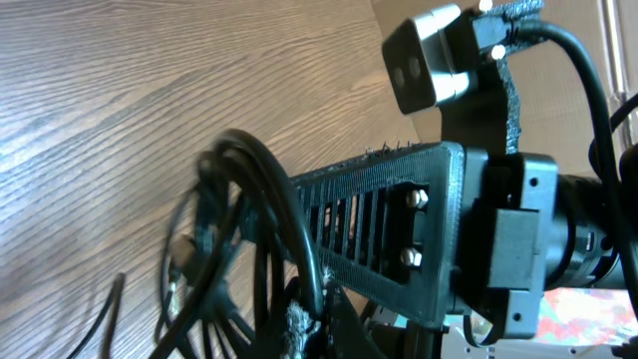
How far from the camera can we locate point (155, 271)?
336 mm

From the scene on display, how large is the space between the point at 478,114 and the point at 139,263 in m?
0.33

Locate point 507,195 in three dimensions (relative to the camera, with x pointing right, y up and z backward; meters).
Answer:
(0.064, -0.005, -0.109)

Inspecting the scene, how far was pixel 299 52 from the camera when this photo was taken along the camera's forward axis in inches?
22.58

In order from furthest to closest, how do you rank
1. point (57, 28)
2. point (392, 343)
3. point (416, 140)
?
1. point (416, 140)
2. point (392, 343)
3. point (57, 28)

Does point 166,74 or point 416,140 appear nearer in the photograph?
point 166,74

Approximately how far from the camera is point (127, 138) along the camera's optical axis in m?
0.33

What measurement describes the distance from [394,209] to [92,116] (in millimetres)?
323

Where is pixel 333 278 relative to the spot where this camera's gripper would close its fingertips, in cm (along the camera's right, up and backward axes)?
(0.6, -0.3, -2.4)

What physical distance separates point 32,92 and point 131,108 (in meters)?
0.08

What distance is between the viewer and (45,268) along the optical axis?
26.9 cm

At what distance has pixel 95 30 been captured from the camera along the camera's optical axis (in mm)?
325

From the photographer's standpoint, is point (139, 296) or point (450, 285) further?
point (139, 296)

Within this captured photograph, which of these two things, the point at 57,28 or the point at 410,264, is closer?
the point at 410,264

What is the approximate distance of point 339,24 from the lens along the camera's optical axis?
0.69 m

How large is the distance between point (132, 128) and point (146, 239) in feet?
0.39

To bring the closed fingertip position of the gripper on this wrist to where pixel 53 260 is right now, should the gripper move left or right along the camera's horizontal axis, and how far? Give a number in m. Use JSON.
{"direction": "left", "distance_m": 0.227}

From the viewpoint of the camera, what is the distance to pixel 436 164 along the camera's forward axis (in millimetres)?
111

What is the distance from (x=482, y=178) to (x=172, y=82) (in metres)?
0.37

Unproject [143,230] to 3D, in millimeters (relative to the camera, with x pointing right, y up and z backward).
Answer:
(-183, -52, -333)

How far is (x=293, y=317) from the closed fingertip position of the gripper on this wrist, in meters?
0.03

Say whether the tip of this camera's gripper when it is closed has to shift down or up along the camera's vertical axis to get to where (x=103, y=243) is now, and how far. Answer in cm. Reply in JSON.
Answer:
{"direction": "down", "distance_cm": 2.6}

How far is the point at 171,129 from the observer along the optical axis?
37.3cm

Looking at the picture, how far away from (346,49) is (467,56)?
24.07 inches

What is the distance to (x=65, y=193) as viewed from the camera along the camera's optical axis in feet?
0.94

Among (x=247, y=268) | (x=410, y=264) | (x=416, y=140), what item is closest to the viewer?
(x=410, y=264)

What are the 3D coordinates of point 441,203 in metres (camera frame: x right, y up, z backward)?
(0.041, -0.008, -0.110)
